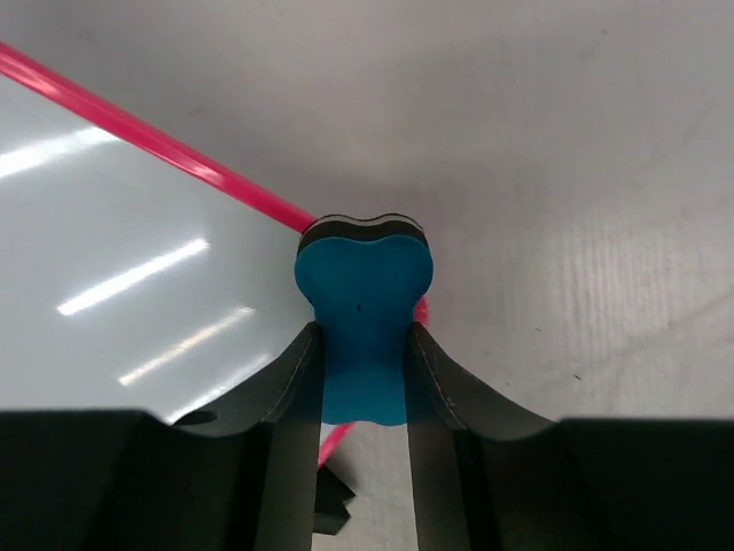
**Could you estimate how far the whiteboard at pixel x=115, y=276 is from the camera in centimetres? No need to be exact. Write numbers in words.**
twenty-five centimetres

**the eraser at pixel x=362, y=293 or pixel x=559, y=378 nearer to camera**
the eraser at pixel x=362, y=293

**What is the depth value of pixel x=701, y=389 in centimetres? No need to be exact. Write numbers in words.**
seventeen centimetres

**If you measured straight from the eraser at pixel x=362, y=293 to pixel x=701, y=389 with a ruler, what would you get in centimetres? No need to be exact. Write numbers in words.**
fourteen centimetres

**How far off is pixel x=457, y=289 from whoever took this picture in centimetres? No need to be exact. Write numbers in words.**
nineteen centimetres

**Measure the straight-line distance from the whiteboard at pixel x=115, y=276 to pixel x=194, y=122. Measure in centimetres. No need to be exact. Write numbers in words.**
ten centimetres

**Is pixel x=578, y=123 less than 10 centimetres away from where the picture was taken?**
no

